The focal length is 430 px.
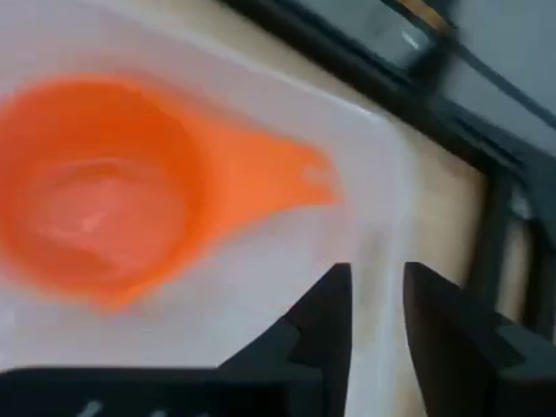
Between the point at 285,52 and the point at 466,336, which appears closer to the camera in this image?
the point at 466,336

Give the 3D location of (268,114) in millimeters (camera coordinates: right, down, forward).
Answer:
(-5, -56, 259)

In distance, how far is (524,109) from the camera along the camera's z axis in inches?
63.63

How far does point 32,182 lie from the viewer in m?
0.204

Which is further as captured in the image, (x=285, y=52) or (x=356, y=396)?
(x=285, y=52)

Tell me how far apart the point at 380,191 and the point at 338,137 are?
0.044 m

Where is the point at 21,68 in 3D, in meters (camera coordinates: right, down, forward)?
(-0.120, -0.067, 0.219)

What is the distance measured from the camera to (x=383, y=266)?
25.8 cm

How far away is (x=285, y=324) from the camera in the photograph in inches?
2.82

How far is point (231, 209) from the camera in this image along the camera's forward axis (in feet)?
0.747

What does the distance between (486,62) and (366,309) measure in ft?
5.505

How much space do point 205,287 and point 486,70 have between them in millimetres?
1718

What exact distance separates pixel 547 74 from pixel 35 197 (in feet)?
6.795

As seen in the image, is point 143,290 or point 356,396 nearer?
point 143,290

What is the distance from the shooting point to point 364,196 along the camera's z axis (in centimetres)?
26.6

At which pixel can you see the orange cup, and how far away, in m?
(94,211), 0.212 m

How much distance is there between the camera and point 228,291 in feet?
0.737

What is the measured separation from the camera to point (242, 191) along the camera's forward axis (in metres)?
0.232
